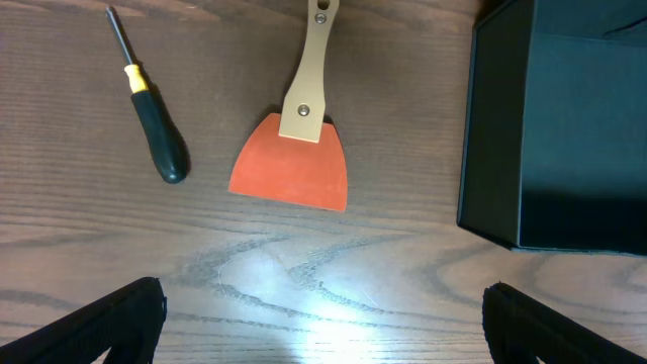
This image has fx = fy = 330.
To put the black screwdriver at column 169, row 155 where the beige handle at column 304, row 102 is, should it go right or left in the photo? right
Does the black screwdriver at column 169, row 155 appear to the left or to the right of the orange scraper at column 290, row 163 in the frame? left
vertically in the picture, does the orange scraper at column 290, row 163 go down or up to reach the beige handle at column 304, row 102? up
